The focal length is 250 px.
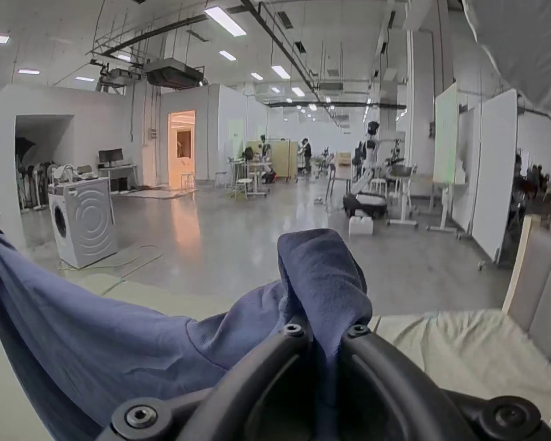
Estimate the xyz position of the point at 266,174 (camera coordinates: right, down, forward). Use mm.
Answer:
(-279, -1270, 7032)

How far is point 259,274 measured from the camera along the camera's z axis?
2.26m

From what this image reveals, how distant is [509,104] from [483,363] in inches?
94.44

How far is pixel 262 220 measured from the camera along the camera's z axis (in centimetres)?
406.0

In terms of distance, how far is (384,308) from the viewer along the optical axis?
1615mm

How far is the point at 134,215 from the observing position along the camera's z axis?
14.150 ft

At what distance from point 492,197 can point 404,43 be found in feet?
17.13

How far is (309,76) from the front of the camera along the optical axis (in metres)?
6.91

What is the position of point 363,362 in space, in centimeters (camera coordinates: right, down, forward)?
(2.6, 4.6, 6.9)

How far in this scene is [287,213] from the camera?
4.46 meters

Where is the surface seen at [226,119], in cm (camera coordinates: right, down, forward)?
(-149.5, -288.0, 694.8)

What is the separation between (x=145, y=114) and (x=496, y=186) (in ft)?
27.27

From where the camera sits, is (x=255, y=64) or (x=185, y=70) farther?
(x=255, y=64)

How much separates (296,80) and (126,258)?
22.121 feet

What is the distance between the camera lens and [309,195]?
575.3cm

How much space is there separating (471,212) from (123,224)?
16.924ft

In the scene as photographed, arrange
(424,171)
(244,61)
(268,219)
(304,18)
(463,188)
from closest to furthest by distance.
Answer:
(463,188) < (268,219) < (424,171) < (304,18) < (244,61)

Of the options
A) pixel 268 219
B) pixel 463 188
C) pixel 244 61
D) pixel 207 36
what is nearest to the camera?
pixel 463 188

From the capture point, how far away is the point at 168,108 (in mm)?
6965

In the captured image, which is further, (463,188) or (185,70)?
(185,70)

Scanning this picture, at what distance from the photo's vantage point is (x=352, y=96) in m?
6.63

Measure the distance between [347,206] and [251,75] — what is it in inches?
225.28
